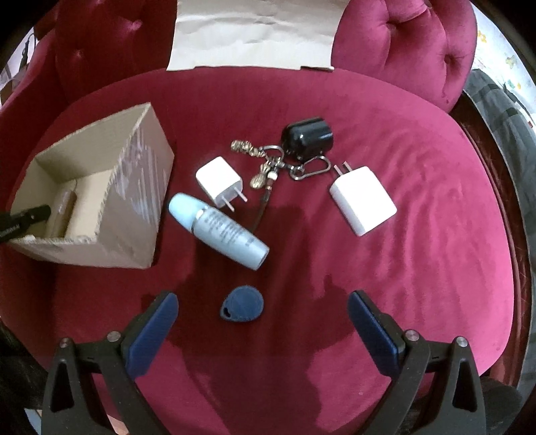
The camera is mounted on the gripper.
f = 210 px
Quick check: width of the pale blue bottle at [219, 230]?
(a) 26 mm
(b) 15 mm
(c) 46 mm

(a) 26 mm

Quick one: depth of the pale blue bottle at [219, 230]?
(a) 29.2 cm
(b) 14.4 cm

(b) 14.4 cm

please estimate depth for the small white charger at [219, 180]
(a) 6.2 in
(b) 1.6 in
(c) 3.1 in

(a) 6.2 in

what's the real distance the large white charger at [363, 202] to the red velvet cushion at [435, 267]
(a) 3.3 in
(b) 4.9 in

(b) 4.9 in

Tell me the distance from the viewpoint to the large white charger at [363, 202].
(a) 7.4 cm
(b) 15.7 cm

(b) 15.7 cm

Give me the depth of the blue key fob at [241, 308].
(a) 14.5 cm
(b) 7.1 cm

(a) 14.5 cm

